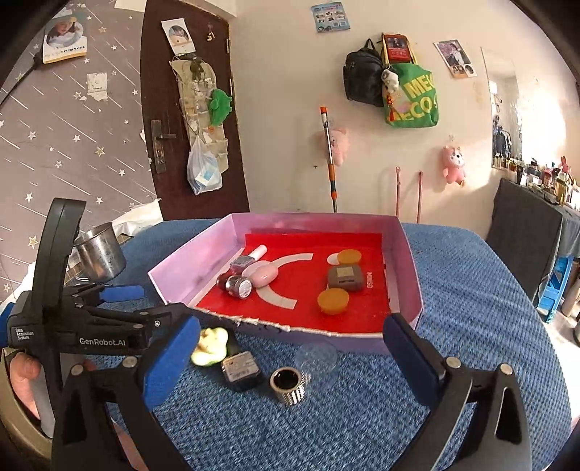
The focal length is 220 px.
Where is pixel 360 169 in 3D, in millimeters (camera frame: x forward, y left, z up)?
(1269, -437, 512)

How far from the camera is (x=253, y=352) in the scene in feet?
0.723

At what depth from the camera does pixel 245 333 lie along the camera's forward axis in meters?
0.237

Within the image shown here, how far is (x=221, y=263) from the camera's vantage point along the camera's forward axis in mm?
398

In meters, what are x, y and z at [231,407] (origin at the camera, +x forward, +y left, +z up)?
(0.163, 0.054, -0.143)

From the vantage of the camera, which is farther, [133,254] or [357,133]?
[357,133]

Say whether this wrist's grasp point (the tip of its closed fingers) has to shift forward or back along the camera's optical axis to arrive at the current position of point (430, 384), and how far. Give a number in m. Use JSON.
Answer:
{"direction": "back", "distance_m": 0.071}

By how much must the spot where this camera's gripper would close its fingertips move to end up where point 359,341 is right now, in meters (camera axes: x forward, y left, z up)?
(0.055, -0.061, -0.045)

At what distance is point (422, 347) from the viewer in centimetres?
7.2

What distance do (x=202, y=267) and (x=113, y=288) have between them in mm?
178

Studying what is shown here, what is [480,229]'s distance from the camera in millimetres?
1122

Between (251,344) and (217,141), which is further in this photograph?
(217,141)

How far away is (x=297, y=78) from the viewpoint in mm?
1085

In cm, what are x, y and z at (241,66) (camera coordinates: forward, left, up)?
(112.4, 34.2, 129.0)

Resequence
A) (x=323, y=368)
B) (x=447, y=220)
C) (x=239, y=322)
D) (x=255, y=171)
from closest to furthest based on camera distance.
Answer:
(x=323, y=368) < (x=239, y=322) < (x=447, y=220) < (x=255, y=171)

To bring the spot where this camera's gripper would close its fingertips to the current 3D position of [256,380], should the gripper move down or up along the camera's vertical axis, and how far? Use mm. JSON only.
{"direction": "down", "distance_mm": 82}

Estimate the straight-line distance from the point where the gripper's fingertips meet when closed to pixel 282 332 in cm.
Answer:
8.9

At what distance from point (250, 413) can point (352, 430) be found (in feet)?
0.293

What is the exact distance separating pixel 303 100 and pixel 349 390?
1455 millimetres

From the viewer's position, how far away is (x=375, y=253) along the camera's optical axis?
0.357m

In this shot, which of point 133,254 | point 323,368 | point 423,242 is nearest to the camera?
point 323,368

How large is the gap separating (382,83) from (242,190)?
118.3cm

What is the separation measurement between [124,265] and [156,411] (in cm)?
40.6

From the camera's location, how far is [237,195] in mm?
1508

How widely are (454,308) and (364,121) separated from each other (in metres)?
1.247

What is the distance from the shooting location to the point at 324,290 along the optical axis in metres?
0.301

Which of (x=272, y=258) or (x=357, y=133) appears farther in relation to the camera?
(x=357, y=133)
